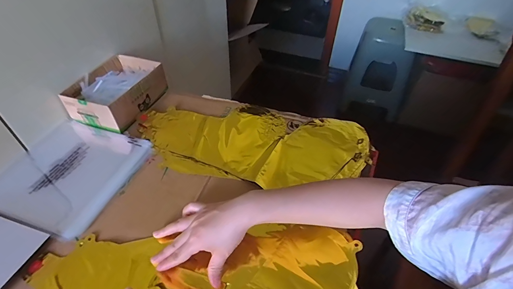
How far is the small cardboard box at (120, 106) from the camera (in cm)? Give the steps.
Endpoints: (78, 121), (157, 61)
Real span ≈ 22.4 cm
Span in pixels = sqrt((157 - 78)^2 + (121 - 61)^2) = 99 px
Focal length ≈ 280 px
Distance from the camera = focal length * real span / span in pixels = 280 * 22.4 / 99 = 63.4 cm
